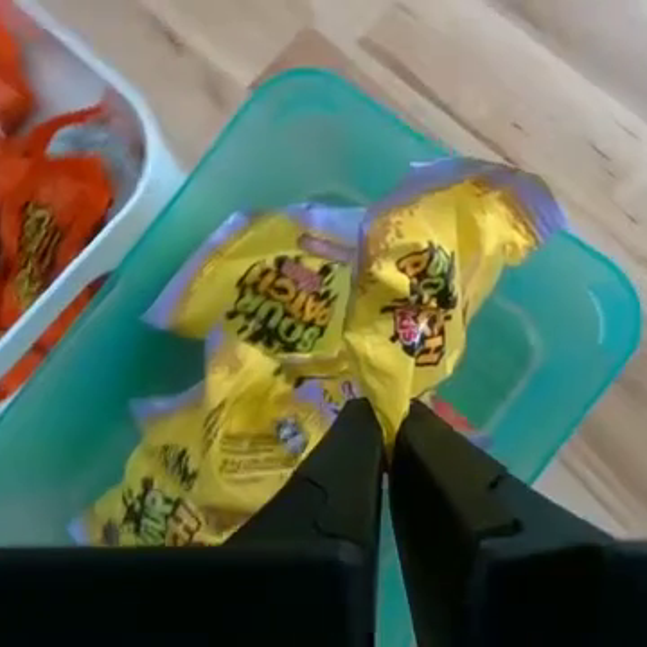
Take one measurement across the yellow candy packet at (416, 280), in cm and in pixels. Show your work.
Real span ≈ 2.5 cm
Endpoints: (363, 239), (468, 320)
Span in the image = sqrt((468 - 363)^2 + (320 - 239)^2) = 133 px
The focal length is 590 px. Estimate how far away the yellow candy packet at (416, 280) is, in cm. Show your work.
Distance = focal length * real span / span in the image = 590 * 2.5 / 133 = 11.1 cm
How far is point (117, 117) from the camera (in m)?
0.213
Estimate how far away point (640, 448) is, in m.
0.207
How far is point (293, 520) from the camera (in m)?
0.063
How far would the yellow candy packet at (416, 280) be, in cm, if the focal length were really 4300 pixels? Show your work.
Distance = focal length * real span / span in the image = 4300 * 2.5 / 133 = 80.8 cm
